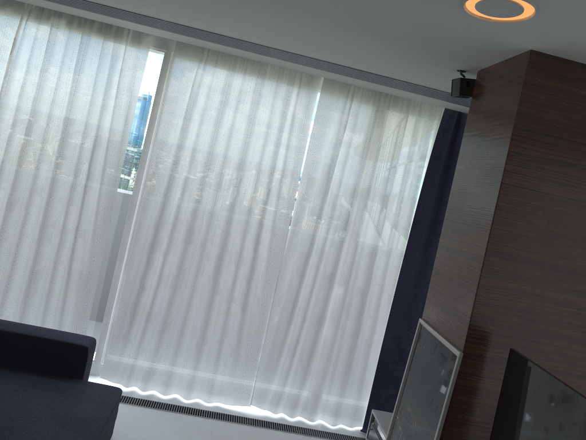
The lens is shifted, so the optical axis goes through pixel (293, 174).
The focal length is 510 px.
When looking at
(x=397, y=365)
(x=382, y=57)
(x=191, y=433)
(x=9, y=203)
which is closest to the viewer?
(x=382, y=57)

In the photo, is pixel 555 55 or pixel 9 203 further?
pixel 9 203

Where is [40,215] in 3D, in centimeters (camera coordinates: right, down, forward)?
(-185, 29, 370)

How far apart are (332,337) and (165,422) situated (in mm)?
1303

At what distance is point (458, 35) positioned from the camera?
7.33 feet

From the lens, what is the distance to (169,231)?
12.2ft

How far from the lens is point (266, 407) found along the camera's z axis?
3.81m

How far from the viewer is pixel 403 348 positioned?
386cm

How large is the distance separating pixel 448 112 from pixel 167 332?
2.69 m

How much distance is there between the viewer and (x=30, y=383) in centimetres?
284

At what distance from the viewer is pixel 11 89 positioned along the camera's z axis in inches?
142

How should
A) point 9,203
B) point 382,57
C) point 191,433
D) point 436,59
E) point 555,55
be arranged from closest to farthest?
point 555,55
point 436,59
point 382,57
point 191,433
point 9,203

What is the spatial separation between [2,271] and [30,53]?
158 cm

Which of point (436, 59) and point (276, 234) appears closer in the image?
point (436, 59)

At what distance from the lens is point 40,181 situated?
3.68m

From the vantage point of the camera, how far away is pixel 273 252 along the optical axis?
3788 mm

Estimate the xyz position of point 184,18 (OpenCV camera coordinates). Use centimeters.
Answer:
(-64, -92, 299)

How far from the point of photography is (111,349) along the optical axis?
12.1ft

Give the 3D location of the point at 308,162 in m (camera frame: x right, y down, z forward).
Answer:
(0.12, -0.09, 3.80)

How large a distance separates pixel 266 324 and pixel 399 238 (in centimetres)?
120

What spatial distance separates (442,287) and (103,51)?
282 cm

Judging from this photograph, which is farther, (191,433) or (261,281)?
(261,281)

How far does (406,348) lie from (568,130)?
2.26 meters
